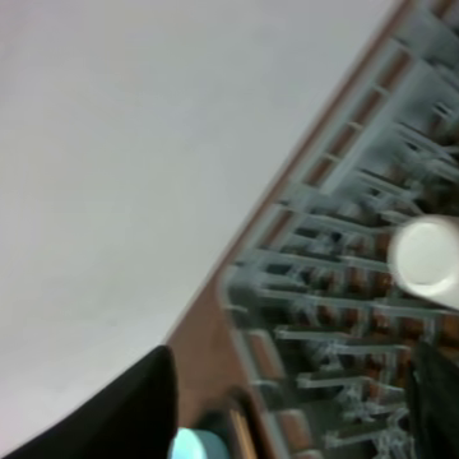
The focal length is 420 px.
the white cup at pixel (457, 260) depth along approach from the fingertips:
0.18 meters.
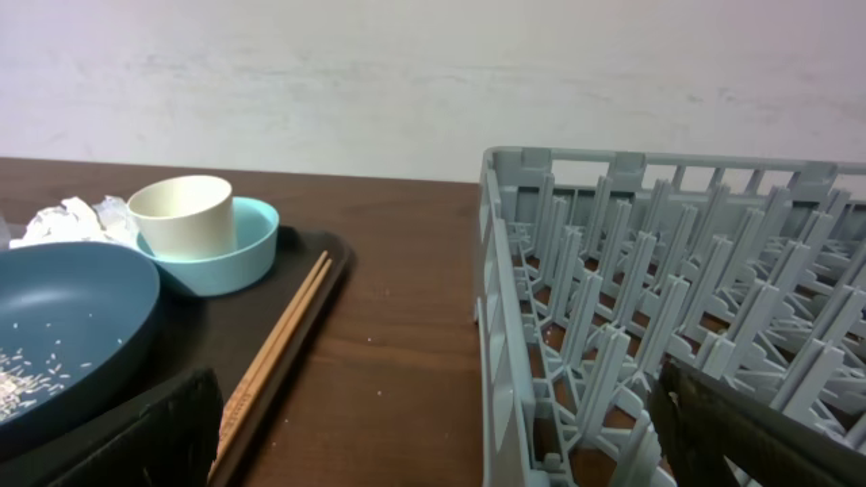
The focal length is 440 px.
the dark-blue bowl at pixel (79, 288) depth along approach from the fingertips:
0.24 meters.
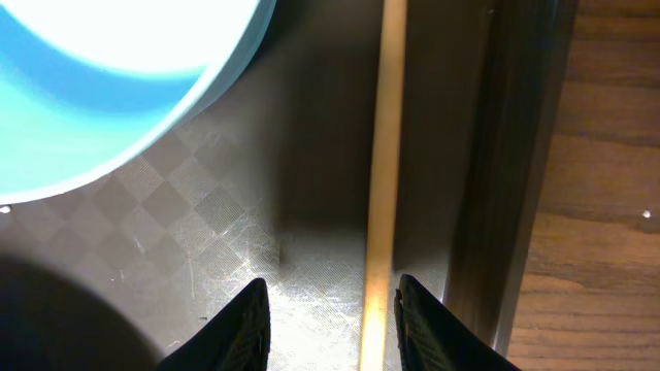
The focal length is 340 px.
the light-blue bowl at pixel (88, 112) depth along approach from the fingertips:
0.02 meters.
